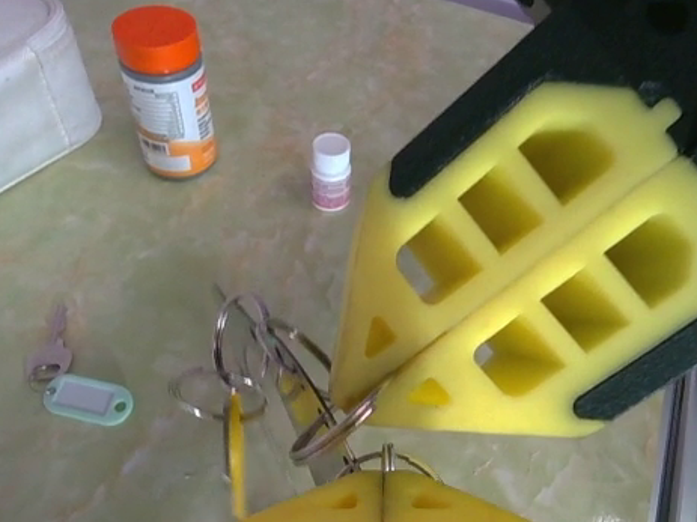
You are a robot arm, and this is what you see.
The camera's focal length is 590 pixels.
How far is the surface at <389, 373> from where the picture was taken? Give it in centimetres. Approximately 9.0 cm.
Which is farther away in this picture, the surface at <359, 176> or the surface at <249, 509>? The surface at <359, 176>.
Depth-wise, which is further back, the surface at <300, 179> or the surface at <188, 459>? The surface at <300, 179>.
